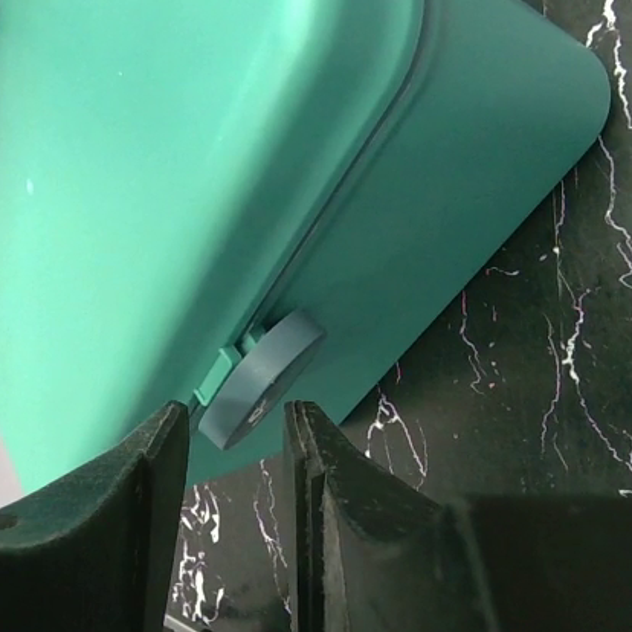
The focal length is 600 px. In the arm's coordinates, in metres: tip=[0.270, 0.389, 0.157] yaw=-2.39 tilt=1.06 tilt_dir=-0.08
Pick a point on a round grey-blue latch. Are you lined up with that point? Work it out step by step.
Round grey-blue latch: pixel (281, 354)
Going straight down, the gripper lands at: (267, 404)
Offset right in the picture ≈ 0.001 m
Offset up in the picture ≈ 0.013 m
Picture right, in the arm's axes = (cos(yaw), sin(yaw)) = (cos(-2.39), sin(-2.39)) = (-0.731, -0.683)
Picture up, in the arm's axes = (-sin(yaw), cos(yaw)) = (0.683, -0.731)
Move = offset right · picture right + offset up · picture up = 0.001 · (-0.731, -0.683) + 0.013 · (0.683, -0.731) = (0.008, -0.010) m
New position = tip + move = (0.270, 0.389) + (0.008, -0.010) = (0.278, 0.379) m
Length of the move = √(0.008² + (-0.010)²) = 0.013 m
Lined up (within 0.02 m)? 0.013 < 0.02, so yes
